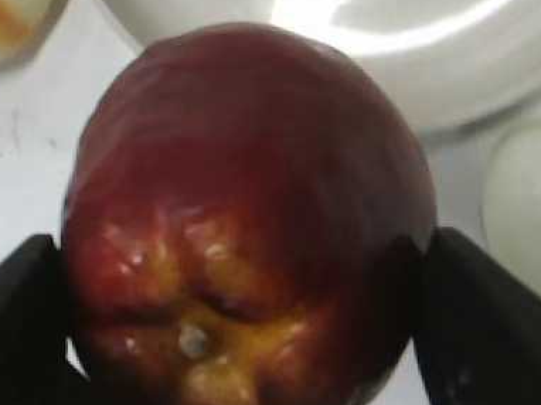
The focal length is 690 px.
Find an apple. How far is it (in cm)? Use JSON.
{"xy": [251, 207], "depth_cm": 9.4}
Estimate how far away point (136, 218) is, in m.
0.095
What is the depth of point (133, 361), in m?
0.101
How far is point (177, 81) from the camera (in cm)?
11.0
